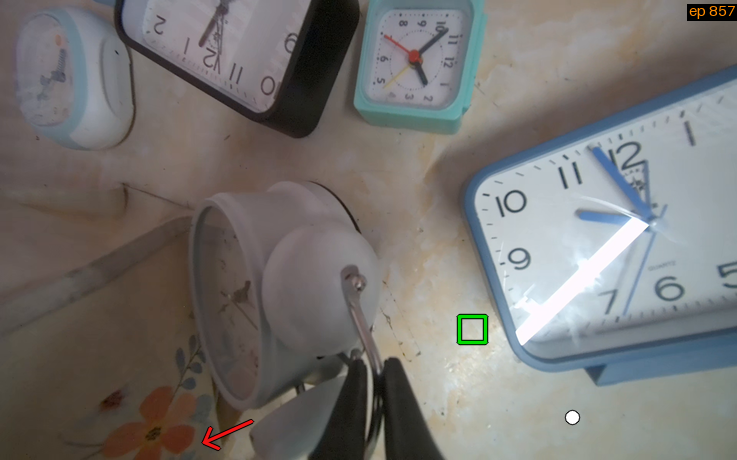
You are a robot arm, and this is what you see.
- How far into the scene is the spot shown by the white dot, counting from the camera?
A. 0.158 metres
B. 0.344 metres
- A
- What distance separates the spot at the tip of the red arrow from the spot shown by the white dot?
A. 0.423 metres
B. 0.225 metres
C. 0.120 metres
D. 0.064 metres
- B
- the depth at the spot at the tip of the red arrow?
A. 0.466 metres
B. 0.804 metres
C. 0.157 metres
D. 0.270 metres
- C
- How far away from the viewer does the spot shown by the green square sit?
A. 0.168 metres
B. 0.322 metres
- A
